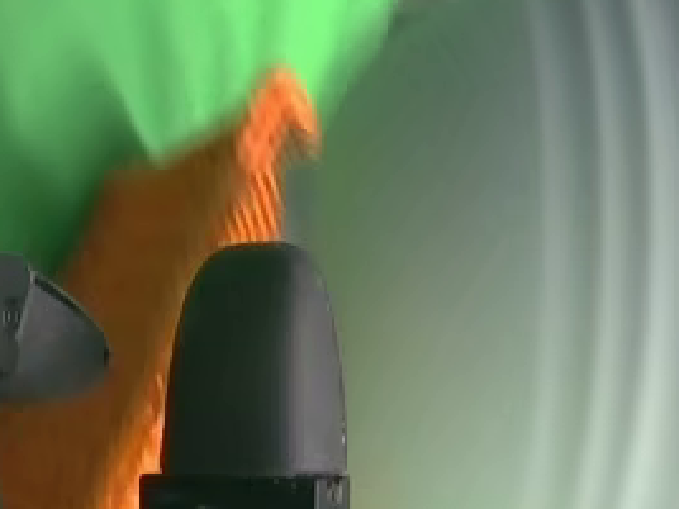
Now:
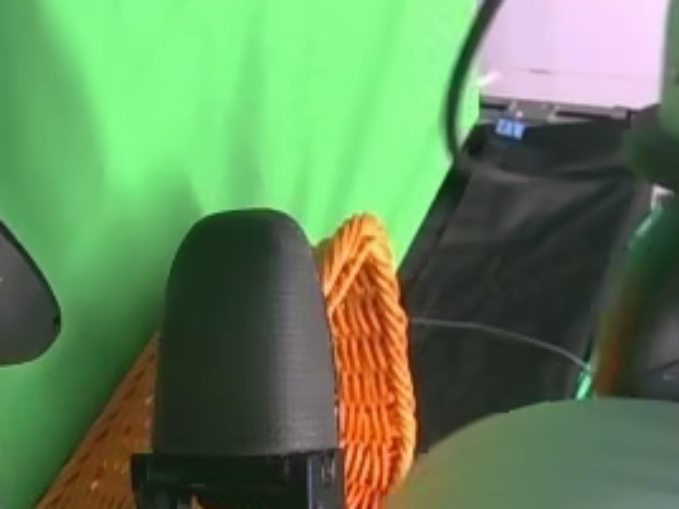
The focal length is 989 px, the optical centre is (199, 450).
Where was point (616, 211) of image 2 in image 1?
hidden
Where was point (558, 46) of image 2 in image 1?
out of view
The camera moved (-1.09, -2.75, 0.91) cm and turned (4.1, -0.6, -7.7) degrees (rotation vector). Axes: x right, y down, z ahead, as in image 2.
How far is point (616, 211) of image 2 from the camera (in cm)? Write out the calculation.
Match in image 1: hidden, so can't triangulate
Depth by eye: about 111.5 cm
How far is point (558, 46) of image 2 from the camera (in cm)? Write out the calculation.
Match in image 1: out of view, so can't triangulate
Depth by eye: about 256.6 cm
